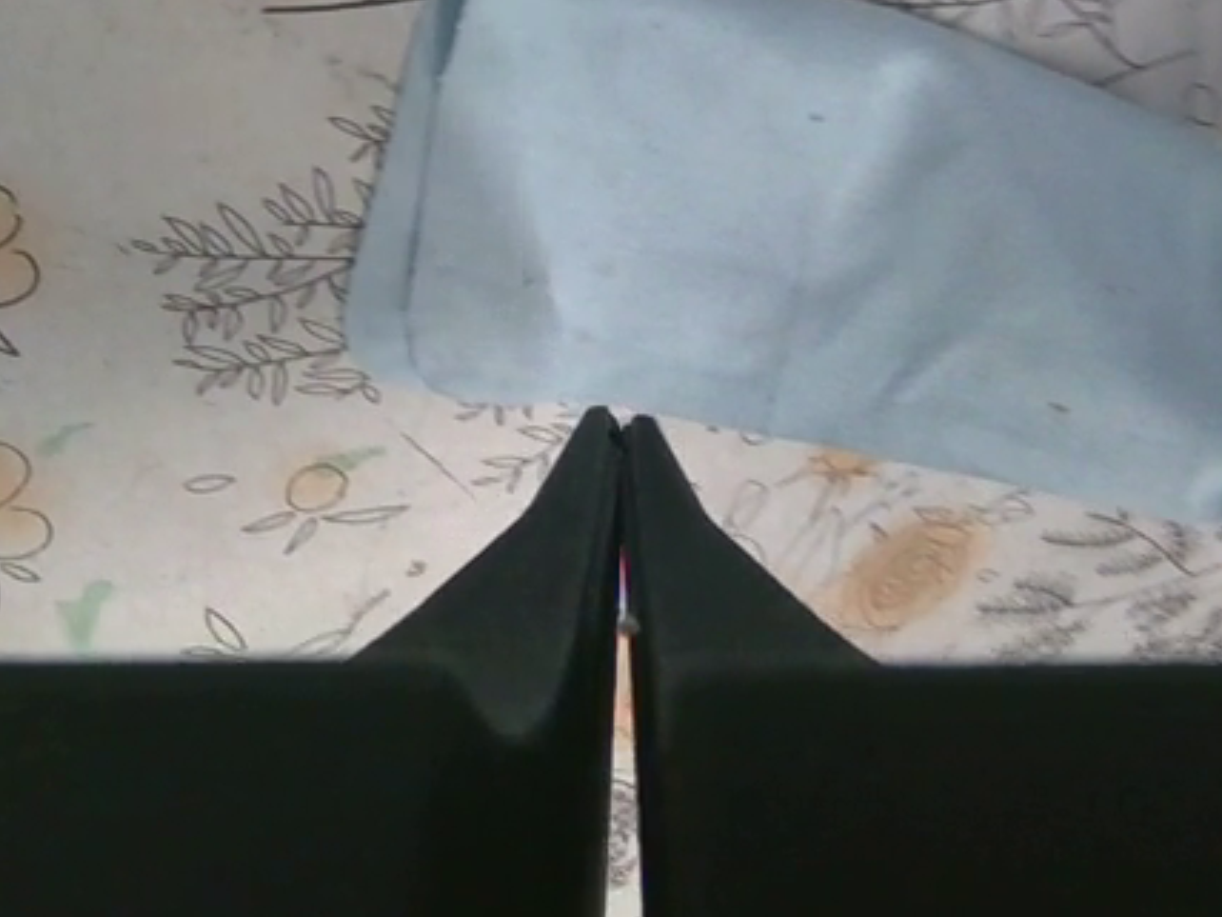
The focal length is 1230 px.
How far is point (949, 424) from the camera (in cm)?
17.9
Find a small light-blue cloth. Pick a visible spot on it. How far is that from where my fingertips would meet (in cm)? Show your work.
Where the fingertips would meet: pixel (625, 433), depth ≈ 14.9 cm
Small light-blue cloth: pixel (758, 209), depth ≈ 16.9 cm
Forward = object depth − fingertip depth = 16.9 − 14.9 = 2.0 cm
Right of the fingertips ≈ 1.8 cm
Down from the fingertips ≈ -2.8 cm
Total distance = √(forward² + right² + down²) = √(2.0² + 1.8² + (-2.8)²) = 3.9 cm
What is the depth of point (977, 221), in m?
0.167
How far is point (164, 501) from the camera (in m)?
0.165
